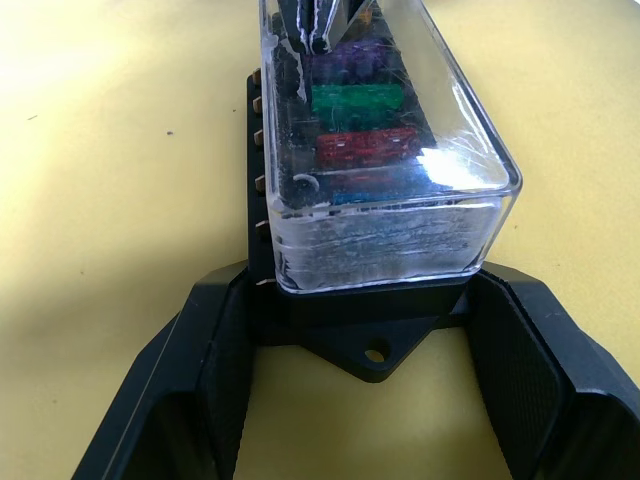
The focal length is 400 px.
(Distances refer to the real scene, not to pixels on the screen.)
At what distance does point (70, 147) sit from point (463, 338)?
0.137m

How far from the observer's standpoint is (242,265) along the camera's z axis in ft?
0.282

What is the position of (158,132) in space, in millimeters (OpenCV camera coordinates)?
(-55, -36, 134)

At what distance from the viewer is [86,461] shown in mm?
52

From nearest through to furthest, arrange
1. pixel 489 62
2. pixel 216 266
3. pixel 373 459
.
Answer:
pixel 373 459, pixel 216 266, pixel 489 62

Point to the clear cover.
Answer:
(401, 111)

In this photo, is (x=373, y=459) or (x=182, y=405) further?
(x=373, y=459)

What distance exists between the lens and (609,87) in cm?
13.8

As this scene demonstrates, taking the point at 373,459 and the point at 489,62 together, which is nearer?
the point at 373,459

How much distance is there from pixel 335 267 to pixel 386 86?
4.2 centimetres

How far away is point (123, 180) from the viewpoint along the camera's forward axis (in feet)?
0.403

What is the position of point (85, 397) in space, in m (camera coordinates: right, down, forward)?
(-0.052, 0.036, 0.086)

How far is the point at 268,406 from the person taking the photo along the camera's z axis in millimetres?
86

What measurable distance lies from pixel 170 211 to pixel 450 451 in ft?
0.305

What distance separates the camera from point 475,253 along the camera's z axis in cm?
7.2

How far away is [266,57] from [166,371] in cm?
6.9

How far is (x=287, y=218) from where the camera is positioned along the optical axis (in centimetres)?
6.3

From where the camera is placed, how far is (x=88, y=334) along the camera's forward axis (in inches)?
3.72
